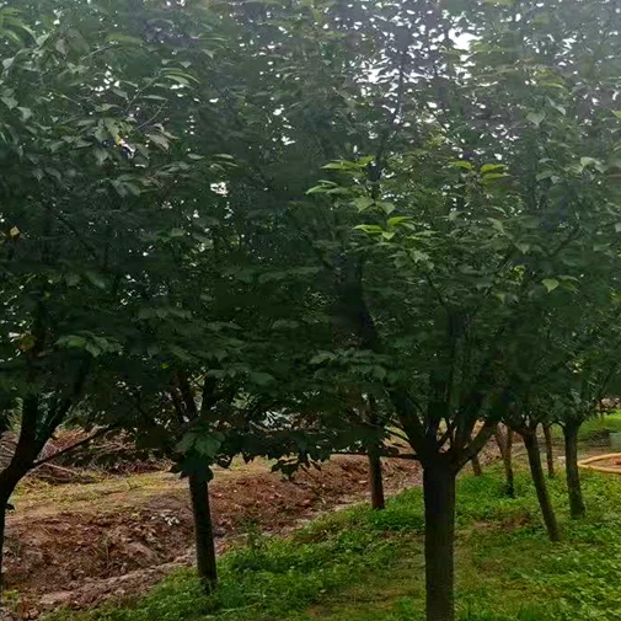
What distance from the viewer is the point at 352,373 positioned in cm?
458

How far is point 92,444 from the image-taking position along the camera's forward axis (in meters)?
7.58

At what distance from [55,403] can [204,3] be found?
317 cm

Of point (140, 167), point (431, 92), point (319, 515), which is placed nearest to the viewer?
point (140, 167)

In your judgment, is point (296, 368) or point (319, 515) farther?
point (319, 515)

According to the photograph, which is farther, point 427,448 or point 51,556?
point 51,556

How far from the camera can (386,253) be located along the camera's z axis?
4723mm

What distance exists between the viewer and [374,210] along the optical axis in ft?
13.7

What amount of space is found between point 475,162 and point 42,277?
9.69ft

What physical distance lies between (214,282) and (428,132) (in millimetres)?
1920

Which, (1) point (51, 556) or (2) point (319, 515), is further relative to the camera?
(2) point (319, 515)

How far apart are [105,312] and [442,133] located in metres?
2.61

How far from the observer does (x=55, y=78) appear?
420 cm

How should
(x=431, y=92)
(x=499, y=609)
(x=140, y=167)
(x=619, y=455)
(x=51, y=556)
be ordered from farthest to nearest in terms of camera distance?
(x=619, y=455) → (x=51, y=556) → (x=499, y=609) → (x=431, y=92) → (x=140, y=167)

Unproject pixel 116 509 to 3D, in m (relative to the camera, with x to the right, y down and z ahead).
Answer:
(-4.02, 4.11, 15.54)

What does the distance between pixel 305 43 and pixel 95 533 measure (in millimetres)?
11708

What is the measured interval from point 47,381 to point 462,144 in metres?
3.14

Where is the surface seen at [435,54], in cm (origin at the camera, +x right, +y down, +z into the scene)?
(92, -188, 528)

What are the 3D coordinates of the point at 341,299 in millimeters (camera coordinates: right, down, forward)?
(226, -84, 5358)

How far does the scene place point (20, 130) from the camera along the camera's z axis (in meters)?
4.01

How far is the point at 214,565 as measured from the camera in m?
9.92

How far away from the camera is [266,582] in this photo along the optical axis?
1008cm

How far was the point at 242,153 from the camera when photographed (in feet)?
17.0
